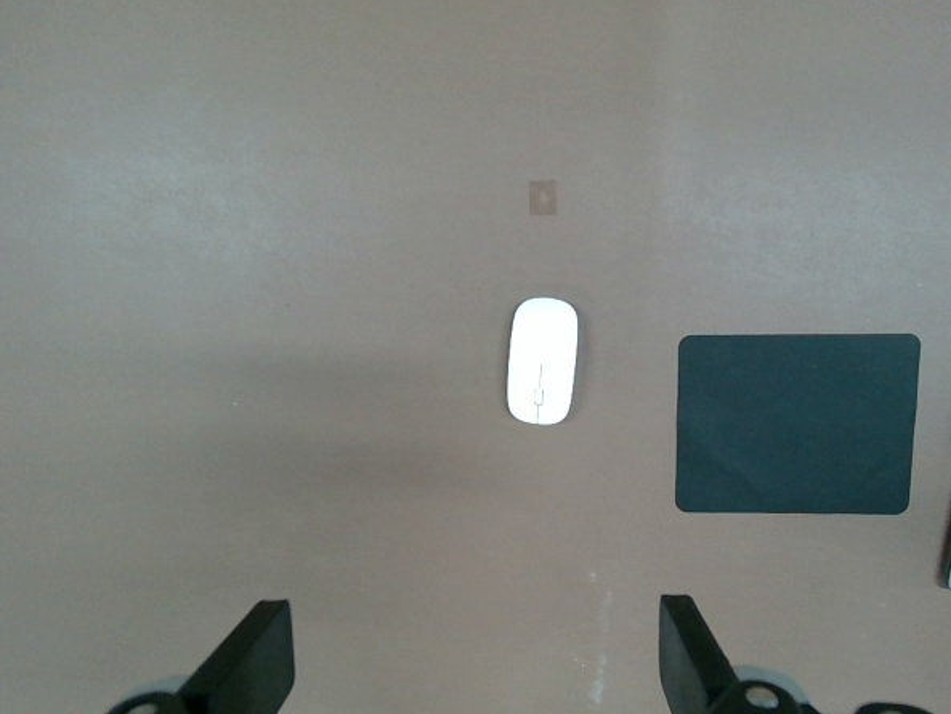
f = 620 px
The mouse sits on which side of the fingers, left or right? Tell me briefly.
Going by the photo, right.
